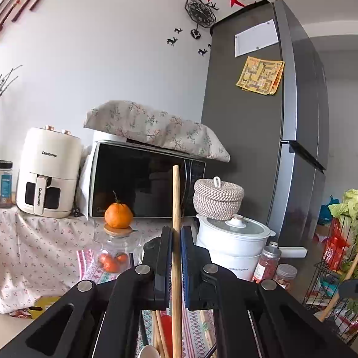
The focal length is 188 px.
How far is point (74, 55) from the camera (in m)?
0.68
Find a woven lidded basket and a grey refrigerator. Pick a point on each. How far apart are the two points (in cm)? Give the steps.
Woven lidded basket: pixel (218, 196), depth ≈ 56.4 cm
Grey refrigerator: pixel (268, 131), depth ≈ 77.3 cm
Offset across the image ≈ 41.3 cm
Depth offset = 77.3 - 56.4 = 20.9 cm
Distance = √(offset across the image² + depth offset²) = √(41.3² + 20.9²) = 46.3 cm
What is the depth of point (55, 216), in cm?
55.5
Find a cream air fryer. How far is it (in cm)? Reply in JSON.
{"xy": [48, 174], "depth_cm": 51.9}
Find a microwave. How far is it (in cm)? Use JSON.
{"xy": [146, 181], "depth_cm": 68.2}
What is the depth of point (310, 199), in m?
0.95
